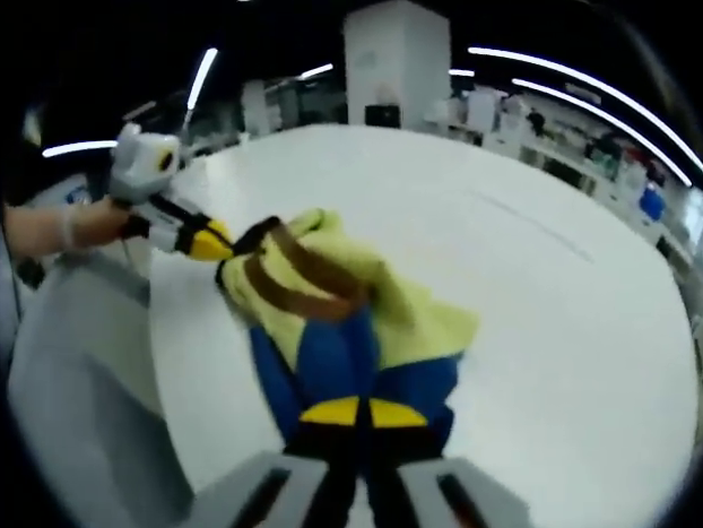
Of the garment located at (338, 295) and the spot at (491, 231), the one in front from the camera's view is the garment located at (338, 295).
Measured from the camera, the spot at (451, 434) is 11.8 cm away.
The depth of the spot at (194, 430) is 12.1 cm.
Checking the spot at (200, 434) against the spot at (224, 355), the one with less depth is the spot at (200, 434).
